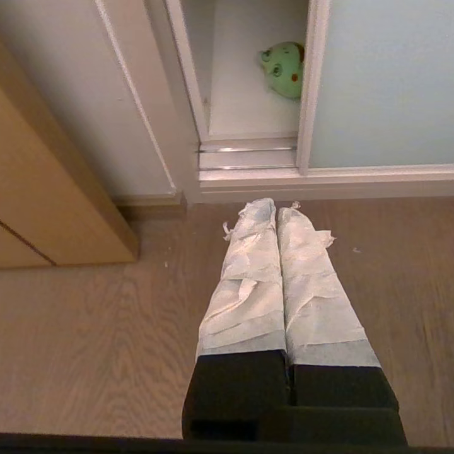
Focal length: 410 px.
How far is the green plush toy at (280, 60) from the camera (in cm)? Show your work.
Actual size ≈ 10.4 cm
Edges: (279, 95), (282, 41)
Apparent size = sqrt((282 - 279)^2 + (95 - 41)^2) = 54 px
Distance from the camera = focal length * actual size / apparent size = 410 * 10.4 / 54 = 79.0 cm
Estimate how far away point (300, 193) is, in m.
0.825
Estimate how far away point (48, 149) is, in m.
0.465
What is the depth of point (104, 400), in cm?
70.4
